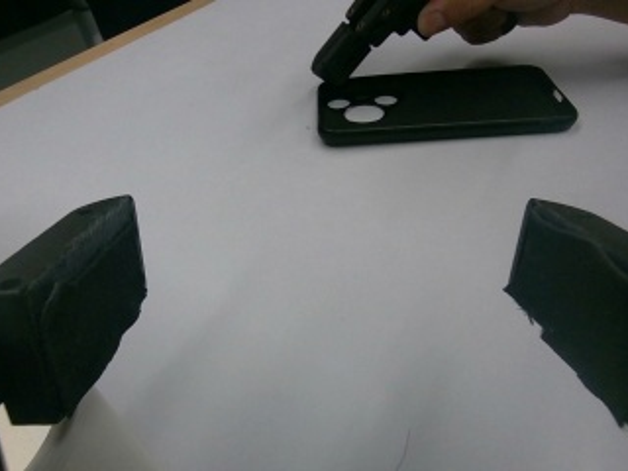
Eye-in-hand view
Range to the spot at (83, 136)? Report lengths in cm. 33.3 centimetres.
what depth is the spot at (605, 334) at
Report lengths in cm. 7.3 centimetres.
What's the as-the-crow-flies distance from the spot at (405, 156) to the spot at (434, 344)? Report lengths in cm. 13.8 centimetres.
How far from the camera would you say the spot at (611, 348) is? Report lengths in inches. 2.8 inches.
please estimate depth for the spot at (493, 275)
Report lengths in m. 0.203 metres.
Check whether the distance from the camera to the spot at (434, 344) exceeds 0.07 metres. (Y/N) Y.
